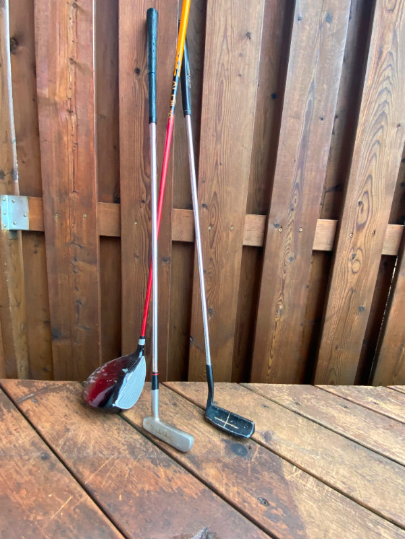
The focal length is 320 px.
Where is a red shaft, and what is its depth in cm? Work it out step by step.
Pixel: (158, 213)
Opposite edges: (142, 335), (173, 114)
Apparent size = √((173 - 142)² + (335 - 114)²) = 223 px
True size ≈ 48.9 cm
Depth = focal length × true size / apparent size = 320 × 48.9 / 223 = 70.2 cm
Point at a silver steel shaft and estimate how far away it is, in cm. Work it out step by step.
Pixel: (198, 233)
Opposite edges: (188, 116), (208, 364)
Apparent size = √((208 - 188)² + (364 - 116)²) = 249 px
True size ≈ 55.3 cm
Depth = focal length × true size / apparent size = 320 × 55.3 / 249 = 71.1 cm
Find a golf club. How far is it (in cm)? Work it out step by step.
Pixel: (153, 421)
Opposite edges: (150, 10), (170, 445)
Apparent size = √((170 - 150)² + (445 - 10)²) = 435 px
True size ≈ 83.2 cm
Depth = focal length × true size / apparent size = 320 × 83.2 / 435 = 61.2 cm
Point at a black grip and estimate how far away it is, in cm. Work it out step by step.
Pixel: (152, 61)
Opposite edges: (150, 7), (153, 122)
Apparent size = √((153 - 150)² + (122 - 7)²) = 115 px
True size ≈ 24.0 cm
Depth = focal length × true size / apparent size = 320 × 24.0 / 115 = 66.8 cm
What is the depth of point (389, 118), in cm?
76.8
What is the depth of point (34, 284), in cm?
84.1
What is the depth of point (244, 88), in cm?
74.0
